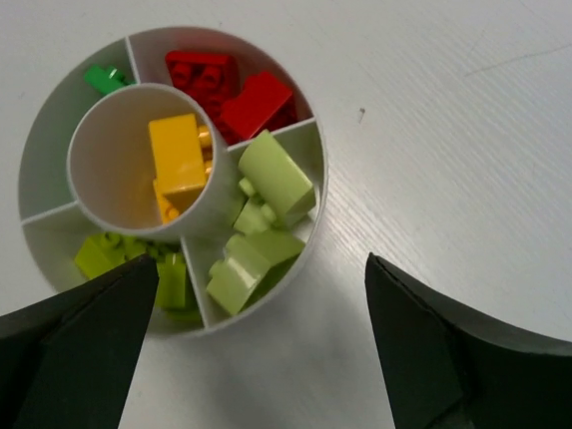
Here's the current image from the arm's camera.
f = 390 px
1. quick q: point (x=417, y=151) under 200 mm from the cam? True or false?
false
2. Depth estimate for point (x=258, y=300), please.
roughly 168 mm
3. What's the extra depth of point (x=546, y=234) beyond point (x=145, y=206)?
roughly 67 mm
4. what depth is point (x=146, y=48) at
roughly 186 mm
